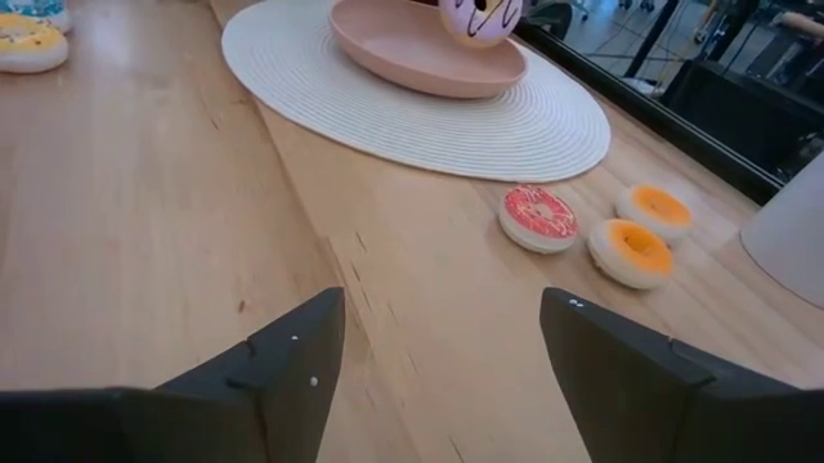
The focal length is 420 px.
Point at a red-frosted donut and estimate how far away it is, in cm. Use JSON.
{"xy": [536, 216], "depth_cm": 24.5}
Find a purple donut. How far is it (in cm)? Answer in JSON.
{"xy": [479, 19], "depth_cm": 37.5}
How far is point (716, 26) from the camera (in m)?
2.305
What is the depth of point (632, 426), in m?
0.072
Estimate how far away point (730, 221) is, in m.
0.332
